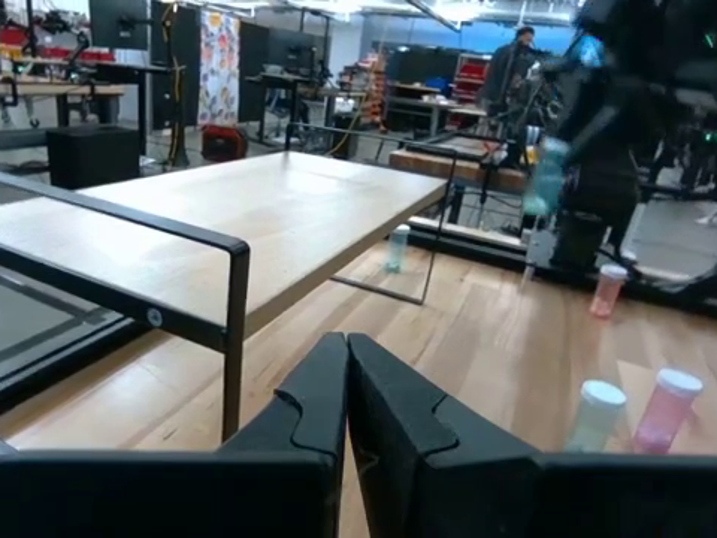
State the distance between the gripper fingertips and the white cap located at (675, 381).
[A] 8.3 inches [B] 13.4 inches
Answer: B
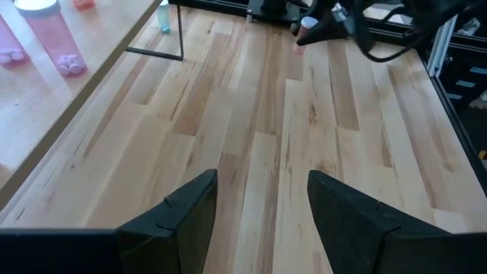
State the distance between the gripper fingertips and the pink bottle located at (59, 49).
[A] 8.5 inches [B] 1.1 inches [C] 4.3 inches [D] 2.2 inches
Answer: A
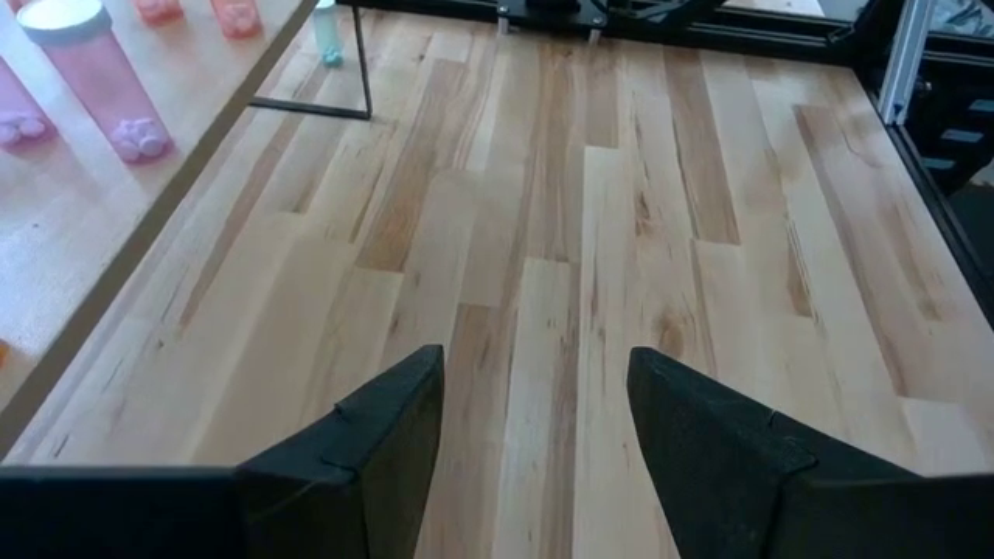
State the distance between the gripper fingertips and the pink medicine bottle located at (135, 142).
[A] 14.4 inches [B] 8.6 inches
Answer: B
